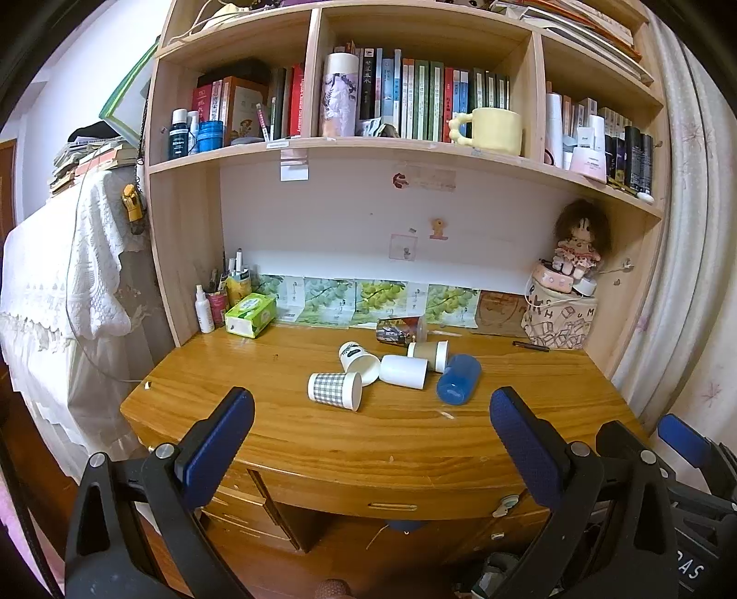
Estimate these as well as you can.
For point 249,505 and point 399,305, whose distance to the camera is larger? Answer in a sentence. Depth comparison of point 249,505 and point 399,305: the farther is point 399,305.
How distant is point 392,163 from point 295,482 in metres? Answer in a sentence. Measured point to point, point 295,482 and point 392,163 are 0.72 m apart.
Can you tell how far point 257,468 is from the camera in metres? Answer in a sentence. Point 257,468 is at a depth of 0.36 m.
